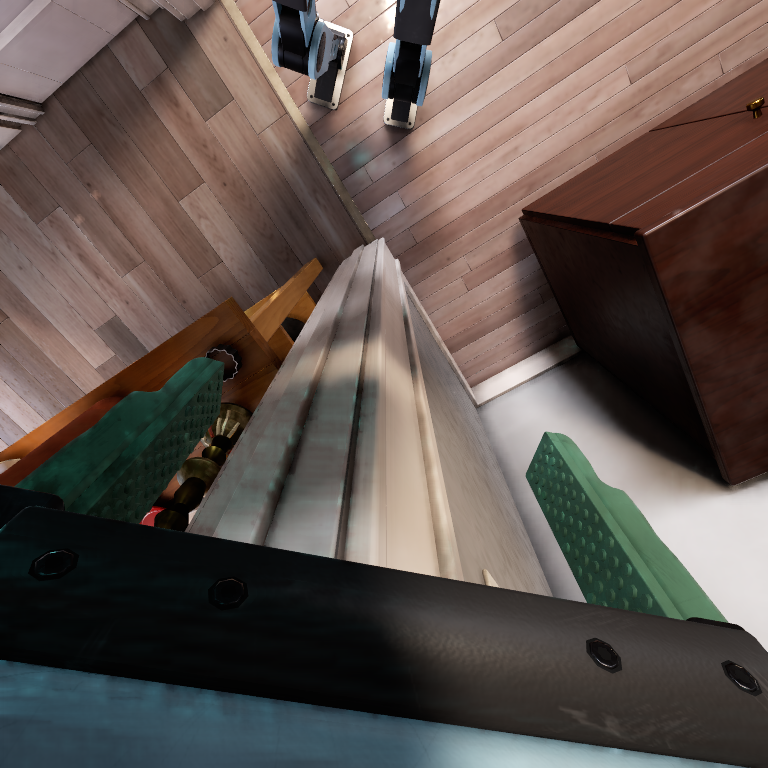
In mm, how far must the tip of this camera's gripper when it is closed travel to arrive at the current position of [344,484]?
109

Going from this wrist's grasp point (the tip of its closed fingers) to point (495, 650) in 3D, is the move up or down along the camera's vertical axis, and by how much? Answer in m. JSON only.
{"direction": "down", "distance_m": 0.021}

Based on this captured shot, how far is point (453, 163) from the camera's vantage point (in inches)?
53.25

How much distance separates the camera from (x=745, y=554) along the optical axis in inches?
28.25

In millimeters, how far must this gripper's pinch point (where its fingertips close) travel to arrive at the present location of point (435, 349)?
1145

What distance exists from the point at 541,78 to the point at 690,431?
105.9cm

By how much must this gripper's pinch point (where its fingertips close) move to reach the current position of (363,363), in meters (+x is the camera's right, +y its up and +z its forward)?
(-0.020, 0.033, 0.278)

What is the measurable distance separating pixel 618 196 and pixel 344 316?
2.132ft

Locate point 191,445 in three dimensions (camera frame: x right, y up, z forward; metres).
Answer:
(-0.055, -0.018, 0.126)

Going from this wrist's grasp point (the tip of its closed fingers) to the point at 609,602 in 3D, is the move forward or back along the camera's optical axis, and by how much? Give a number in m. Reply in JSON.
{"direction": "back", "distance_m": 0.049}

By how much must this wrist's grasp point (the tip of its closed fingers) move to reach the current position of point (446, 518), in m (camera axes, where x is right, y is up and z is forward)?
(0.046, -0.085, 0.166)

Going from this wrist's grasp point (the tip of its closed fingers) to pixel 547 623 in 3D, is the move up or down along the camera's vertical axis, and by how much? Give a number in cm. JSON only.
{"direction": "down", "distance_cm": 2.1}

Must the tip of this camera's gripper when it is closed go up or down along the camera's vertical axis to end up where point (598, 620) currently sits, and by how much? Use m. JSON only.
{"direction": "down", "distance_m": 0.022}

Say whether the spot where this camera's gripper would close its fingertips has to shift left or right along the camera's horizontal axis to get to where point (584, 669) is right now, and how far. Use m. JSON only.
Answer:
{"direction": "right", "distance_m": 0.026}

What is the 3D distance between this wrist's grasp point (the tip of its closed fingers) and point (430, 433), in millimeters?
281

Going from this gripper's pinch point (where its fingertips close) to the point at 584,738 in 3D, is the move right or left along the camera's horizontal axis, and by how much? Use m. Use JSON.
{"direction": "right", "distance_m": 0.023}

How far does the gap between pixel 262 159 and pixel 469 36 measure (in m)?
0.687

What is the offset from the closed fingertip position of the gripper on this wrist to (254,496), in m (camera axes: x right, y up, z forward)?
(-0.082, -0.058, 0.124)

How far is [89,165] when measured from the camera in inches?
53.39

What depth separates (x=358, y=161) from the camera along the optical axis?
1.351 meters
